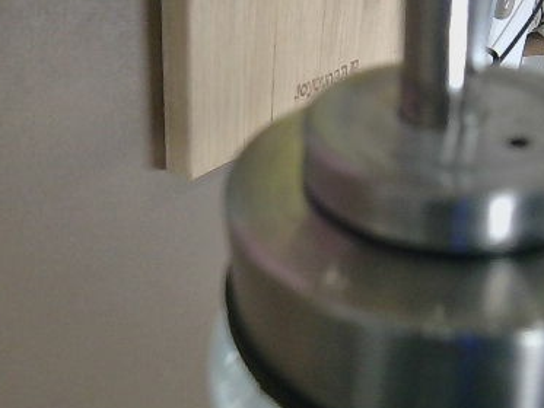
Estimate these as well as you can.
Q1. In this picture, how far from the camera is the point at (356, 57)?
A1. Approx. 42.6 cm.

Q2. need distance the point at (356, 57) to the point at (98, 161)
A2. Approx. 19.1 cm.

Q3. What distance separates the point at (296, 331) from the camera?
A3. Approx. 15.0 cm.

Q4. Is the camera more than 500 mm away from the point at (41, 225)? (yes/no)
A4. No.

